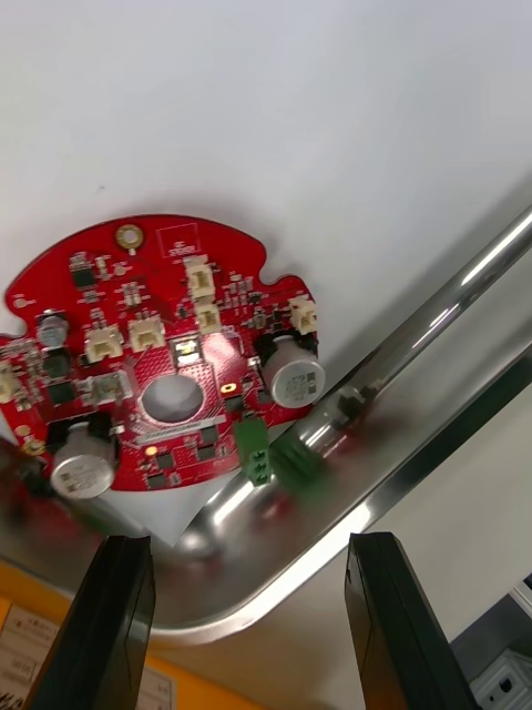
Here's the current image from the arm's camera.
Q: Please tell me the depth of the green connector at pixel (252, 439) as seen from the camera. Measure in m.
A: approx. 0.133 meters
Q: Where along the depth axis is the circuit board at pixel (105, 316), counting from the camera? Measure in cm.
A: approx. 11.1 centimeters
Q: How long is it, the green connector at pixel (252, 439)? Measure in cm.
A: approx. 2.1 centimeters
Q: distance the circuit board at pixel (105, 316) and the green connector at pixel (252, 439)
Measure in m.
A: approx. 0.056 meters
